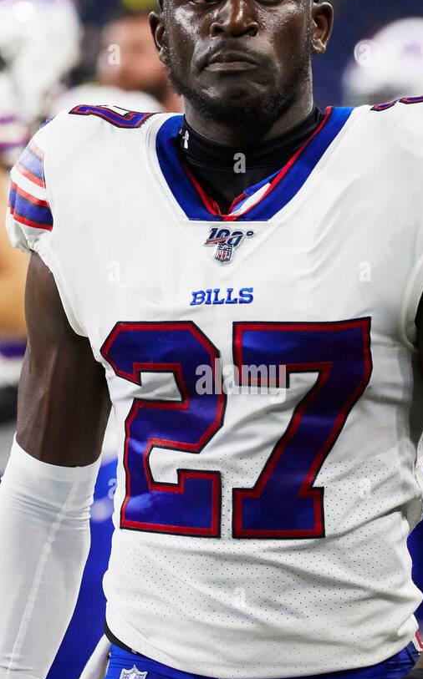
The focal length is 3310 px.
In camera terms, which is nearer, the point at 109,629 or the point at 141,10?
the point at 109,629

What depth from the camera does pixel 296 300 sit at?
3027mm

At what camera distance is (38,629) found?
3.44 metres

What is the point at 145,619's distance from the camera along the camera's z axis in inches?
124

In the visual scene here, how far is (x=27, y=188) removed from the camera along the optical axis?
3346 millimetres

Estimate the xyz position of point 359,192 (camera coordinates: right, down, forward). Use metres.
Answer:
(0.14, -0.14, 3.09)

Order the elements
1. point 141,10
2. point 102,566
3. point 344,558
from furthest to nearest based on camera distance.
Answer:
1. point 141,10
2. point 102,566
3. point 344,558

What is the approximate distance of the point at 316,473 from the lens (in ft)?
10.0

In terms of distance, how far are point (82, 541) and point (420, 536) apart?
15.6 ft

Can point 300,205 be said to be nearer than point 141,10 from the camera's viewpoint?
Yes

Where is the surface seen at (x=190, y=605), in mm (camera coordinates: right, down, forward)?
(-20, 248, 3085)

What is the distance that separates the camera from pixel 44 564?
347 cm

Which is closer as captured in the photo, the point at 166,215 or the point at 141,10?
the point at 166,215

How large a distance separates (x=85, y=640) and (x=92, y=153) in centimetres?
262

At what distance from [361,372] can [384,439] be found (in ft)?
0.33

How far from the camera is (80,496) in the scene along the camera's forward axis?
347 centimetres

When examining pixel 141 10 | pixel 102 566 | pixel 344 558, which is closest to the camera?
pixel 344 558

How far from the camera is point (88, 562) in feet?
19.1

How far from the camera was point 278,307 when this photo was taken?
3030mm

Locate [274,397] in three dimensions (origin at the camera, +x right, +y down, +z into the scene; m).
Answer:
(0.06, 0.05, 3.04)

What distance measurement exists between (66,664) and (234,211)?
2.83 meters

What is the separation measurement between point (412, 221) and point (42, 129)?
0.54 meters

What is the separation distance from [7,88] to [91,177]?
3.29 m
